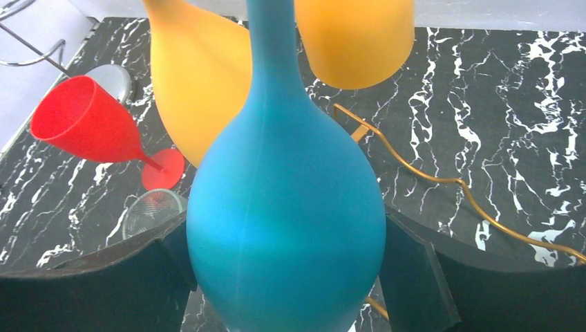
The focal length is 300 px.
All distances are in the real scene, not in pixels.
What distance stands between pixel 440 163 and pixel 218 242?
335mm

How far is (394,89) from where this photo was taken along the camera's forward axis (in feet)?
1.36

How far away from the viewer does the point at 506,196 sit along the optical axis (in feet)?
1.06

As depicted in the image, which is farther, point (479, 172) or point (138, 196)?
point (138, 196)

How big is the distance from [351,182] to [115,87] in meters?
0.60

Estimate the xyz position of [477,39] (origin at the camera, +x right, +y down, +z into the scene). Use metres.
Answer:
(0.256, -0.180, 0.413)

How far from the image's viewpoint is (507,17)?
403 millimetres

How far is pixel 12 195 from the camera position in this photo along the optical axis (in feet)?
1.72

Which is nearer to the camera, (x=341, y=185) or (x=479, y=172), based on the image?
(x=341, y=185)

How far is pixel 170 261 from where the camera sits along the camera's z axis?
0.10 metres

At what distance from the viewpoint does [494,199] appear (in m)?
0.32

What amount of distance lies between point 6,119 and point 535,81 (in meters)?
0.97

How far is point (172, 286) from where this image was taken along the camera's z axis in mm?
97

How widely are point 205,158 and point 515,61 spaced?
1.482 ft

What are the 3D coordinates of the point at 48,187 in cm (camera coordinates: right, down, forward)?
(-42.2, 3.2, 51.1)

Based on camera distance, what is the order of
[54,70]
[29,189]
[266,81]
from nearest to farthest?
[266,81] < [29,189] < [54,70]

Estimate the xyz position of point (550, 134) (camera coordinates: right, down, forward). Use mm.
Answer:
(293, -39, 337)

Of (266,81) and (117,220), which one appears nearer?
(266,81)

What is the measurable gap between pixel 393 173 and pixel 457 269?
31.0 cm

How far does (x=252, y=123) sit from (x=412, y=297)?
0.224 ft

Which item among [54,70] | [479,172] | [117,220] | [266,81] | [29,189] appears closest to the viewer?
[266,81]

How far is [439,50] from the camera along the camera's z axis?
42.2 centimetres

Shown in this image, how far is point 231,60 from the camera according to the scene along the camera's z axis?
0.435 ft
